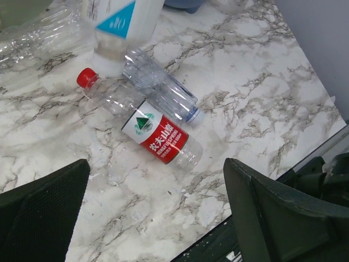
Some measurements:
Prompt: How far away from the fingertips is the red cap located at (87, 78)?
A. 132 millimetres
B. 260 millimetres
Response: B

